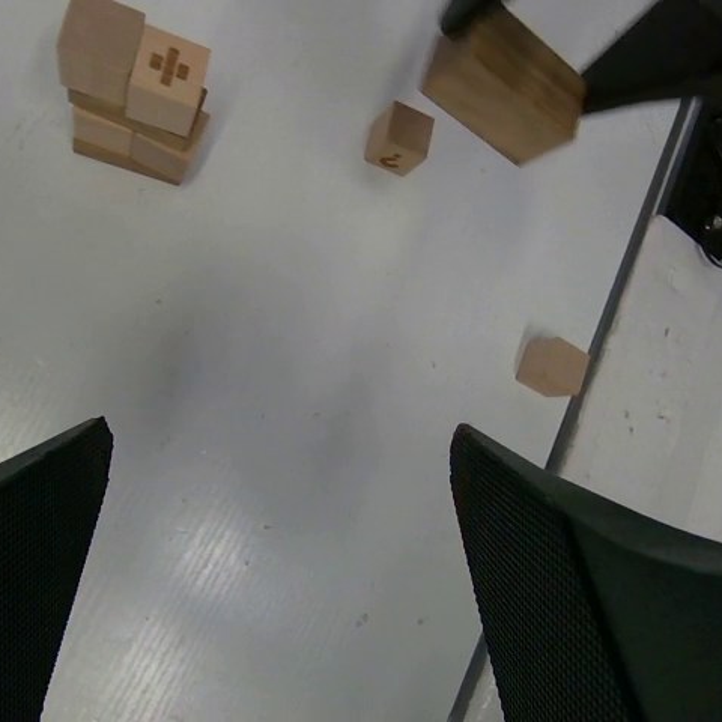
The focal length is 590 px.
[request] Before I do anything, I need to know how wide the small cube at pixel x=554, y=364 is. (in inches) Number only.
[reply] 1.7
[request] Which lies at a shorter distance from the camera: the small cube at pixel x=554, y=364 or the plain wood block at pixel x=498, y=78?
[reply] plain wood block
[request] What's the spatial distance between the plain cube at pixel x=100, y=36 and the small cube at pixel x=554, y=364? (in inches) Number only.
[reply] 12.7
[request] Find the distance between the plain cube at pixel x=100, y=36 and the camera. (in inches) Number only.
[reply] 9.5
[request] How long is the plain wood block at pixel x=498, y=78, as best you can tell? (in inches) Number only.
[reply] 2.4
